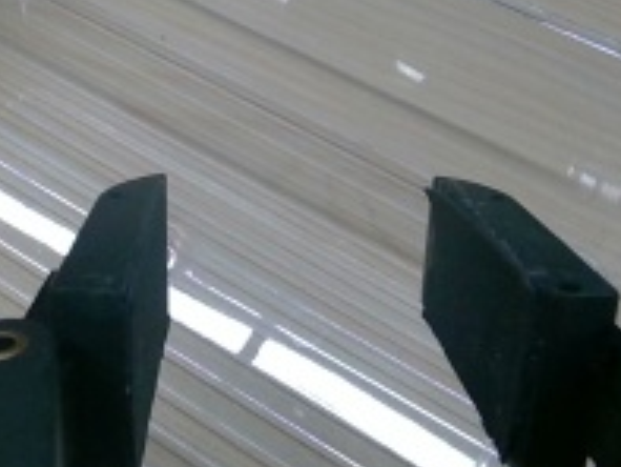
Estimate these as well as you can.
The depth at the surface at (496,171) is 10.2 in.
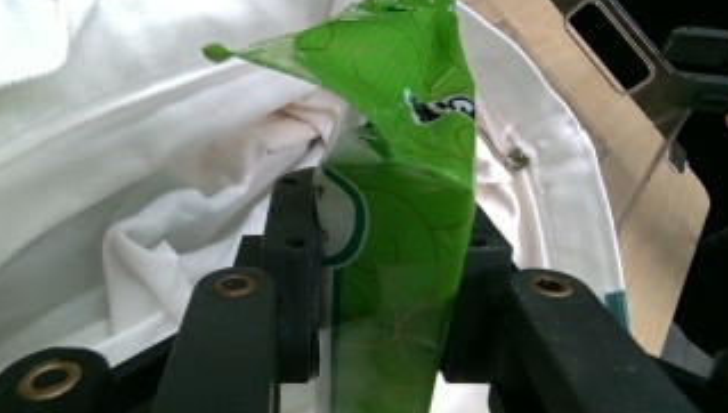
The depth at the surface at (605,122) is 19.4 in.
